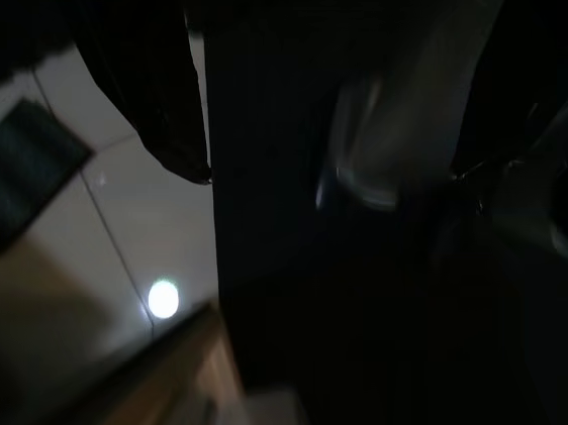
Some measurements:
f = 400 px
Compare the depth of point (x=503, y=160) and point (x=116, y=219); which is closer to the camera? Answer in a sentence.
Between point (x=503, y=160) and point (x=116, y=219), the one more in the foreground is point (x=503, y=160).

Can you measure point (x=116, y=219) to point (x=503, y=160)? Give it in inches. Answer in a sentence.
The distance of point (x=116, y=219) from point (x=503, y=160) is about 27.3 in.

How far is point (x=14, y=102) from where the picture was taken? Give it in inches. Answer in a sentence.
From the viewpoint of this photo, point (x=14, y=102) is 26.4 in away.

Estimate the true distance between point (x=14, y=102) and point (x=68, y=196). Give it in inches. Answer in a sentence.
Taking depth into account, point (x=14, y=102) and point (x=68, y=196) are 6.7 in apart.

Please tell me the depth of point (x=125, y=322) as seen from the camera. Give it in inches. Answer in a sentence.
Point (x=125, y=322) lies at roughly 27.4 in from the camera.

